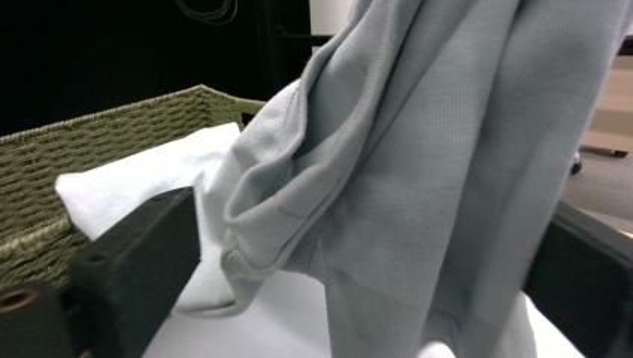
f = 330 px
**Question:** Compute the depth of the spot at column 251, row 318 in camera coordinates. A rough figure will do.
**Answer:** Approximately 11 inches.

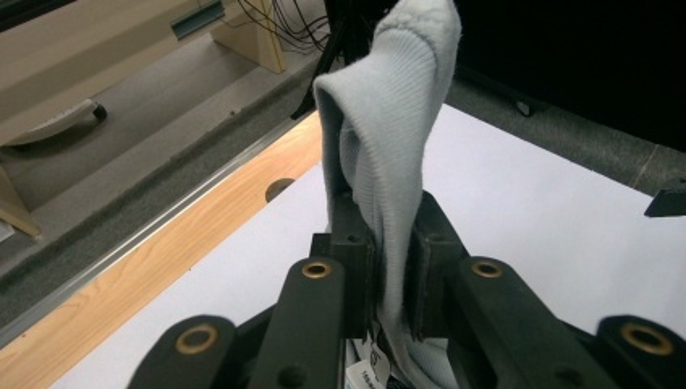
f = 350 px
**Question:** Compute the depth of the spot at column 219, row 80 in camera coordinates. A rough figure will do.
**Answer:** Approximately 65 inches.

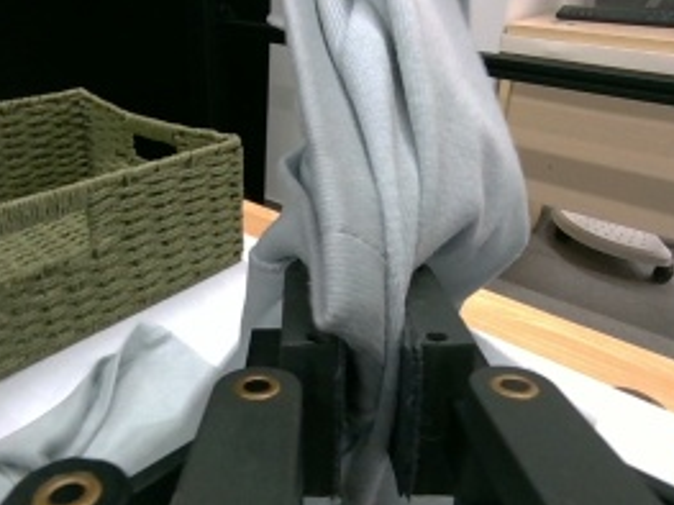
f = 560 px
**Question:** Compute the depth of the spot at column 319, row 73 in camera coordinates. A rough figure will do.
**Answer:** Approximately 4 inches.

